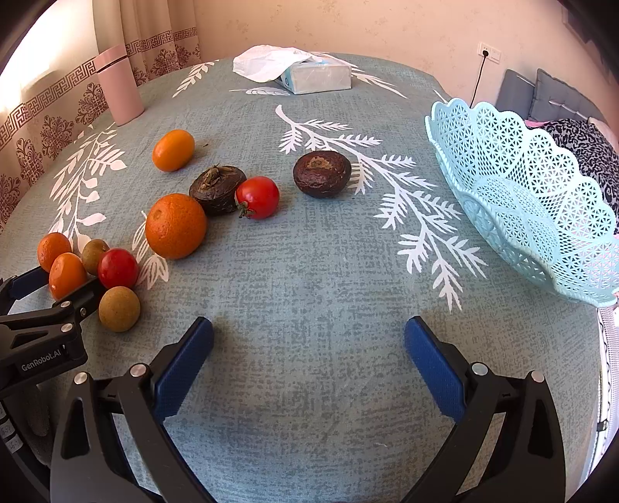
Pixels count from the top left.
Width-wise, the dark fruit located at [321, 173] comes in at 38 millimeters.
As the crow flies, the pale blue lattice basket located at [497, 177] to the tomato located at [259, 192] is 224 millimeters.
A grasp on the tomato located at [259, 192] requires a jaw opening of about 26 millimeters.
